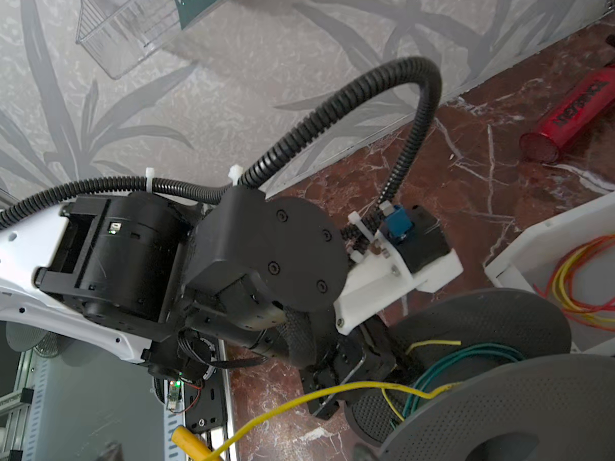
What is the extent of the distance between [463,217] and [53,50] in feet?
1.99

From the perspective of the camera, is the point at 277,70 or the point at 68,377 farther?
the point at 68,377

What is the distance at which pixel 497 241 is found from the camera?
1.615 ft

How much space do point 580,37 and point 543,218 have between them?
10.91 inches

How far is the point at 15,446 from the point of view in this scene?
581 millimetres

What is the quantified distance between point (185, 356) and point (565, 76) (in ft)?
2.07

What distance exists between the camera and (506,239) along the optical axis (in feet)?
1.61

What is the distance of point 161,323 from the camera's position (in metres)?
0.19

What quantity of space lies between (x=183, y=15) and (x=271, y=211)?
322mm

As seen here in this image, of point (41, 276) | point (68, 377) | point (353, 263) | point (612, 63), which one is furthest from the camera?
point (68, 377)

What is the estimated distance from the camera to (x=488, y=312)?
1.024 ft

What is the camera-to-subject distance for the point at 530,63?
61.0cm

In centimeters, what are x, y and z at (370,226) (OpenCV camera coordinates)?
(3.8, -0.1, 24.3)

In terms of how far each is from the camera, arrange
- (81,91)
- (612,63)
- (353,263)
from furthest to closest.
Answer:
(612,63), (81,91), (353,263)

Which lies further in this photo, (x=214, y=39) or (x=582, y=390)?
(x=214, y=39)

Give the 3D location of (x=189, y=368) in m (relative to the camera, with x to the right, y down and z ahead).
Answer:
(-0.176, 0.194, 0.477)

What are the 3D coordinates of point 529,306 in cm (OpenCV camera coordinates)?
(16.8, 5.8, 31.2)

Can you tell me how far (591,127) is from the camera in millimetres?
529

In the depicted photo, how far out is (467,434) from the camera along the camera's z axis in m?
0.26

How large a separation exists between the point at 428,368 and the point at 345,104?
9.50 inches

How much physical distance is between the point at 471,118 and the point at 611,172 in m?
0.18

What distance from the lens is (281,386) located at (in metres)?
0.48

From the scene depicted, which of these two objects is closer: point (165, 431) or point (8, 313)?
point (8, 313)
